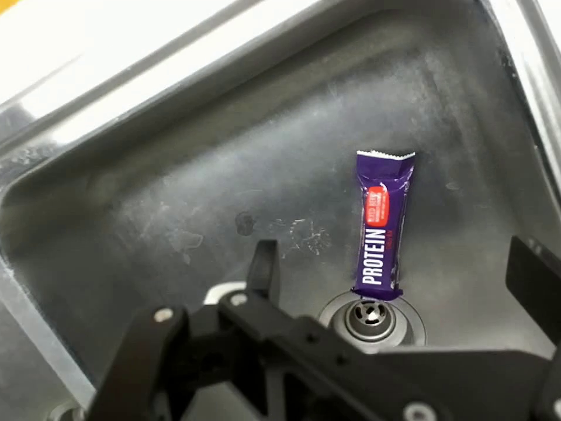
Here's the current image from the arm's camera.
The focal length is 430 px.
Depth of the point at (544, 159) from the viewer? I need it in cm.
about 23.1 centimetres

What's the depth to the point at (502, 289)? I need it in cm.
about 38.6 centimetres

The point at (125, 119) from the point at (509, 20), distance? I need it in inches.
about 9.0 inches

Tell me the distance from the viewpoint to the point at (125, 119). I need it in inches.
about 10.9 inches

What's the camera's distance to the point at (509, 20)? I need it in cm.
about 21.0 centimetres

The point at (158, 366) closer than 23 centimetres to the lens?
yep

